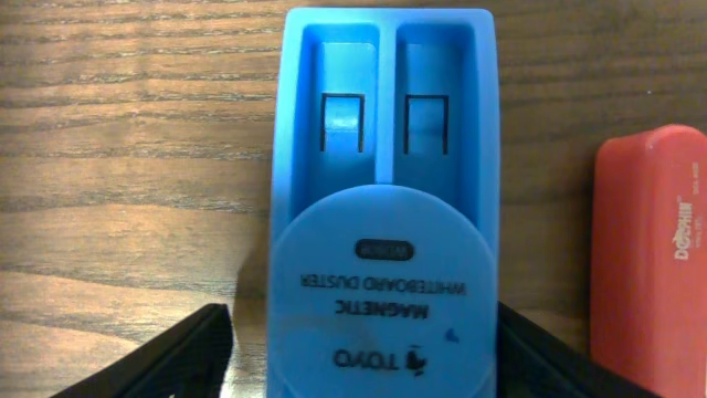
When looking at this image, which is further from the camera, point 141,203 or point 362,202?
point 141,203

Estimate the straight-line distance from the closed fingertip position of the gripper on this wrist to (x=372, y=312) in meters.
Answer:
0.023

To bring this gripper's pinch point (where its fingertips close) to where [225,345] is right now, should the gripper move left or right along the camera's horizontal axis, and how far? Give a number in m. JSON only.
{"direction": "left", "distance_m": 0.033}

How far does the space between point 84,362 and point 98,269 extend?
2.9 centimetres

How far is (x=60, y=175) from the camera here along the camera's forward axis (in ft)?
0.367

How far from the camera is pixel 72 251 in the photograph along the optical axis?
111mm

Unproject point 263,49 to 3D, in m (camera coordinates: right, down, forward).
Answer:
(-0.027, -0.046, 0.112)

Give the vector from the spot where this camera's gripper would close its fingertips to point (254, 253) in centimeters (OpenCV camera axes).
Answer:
(-2.9, -1.8, 1.4)

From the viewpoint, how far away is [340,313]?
0.076m

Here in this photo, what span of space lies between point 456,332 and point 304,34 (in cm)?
8.1

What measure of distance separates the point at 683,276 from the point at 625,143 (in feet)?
0.112

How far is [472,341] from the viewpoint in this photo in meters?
0.075

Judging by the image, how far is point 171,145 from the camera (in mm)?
111

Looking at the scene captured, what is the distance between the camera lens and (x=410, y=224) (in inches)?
3.01

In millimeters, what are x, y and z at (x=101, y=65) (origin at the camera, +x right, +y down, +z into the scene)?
(-80, -42, 113)

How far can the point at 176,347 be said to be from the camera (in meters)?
0.069

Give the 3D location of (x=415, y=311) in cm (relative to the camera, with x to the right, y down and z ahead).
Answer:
(1.4, 2.4, 7.5)

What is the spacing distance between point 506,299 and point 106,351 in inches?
4.79

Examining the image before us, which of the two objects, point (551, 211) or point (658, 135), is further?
point (551, 211)

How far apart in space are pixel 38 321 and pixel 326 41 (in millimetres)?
122

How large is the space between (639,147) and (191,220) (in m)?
0.123

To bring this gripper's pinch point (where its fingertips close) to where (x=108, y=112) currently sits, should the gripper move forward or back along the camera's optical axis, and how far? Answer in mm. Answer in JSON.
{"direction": "forward", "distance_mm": 18}

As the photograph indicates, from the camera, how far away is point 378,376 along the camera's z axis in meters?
0.075

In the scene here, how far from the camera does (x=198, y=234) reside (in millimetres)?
109

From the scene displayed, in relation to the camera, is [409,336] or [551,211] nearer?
[409,336]
